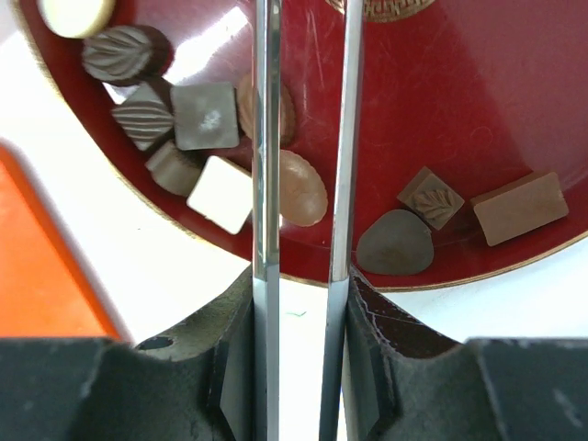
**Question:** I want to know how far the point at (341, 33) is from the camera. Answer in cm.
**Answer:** 17.2

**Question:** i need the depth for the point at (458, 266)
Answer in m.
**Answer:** 0.177

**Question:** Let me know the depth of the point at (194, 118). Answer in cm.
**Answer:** 17.1

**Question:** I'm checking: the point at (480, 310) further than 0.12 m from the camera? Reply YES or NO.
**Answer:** YES

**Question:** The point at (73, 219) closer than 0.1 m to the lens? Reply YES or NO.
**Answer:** NO

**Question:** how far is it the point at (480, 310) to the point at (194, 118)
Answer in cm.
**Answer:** 16.9

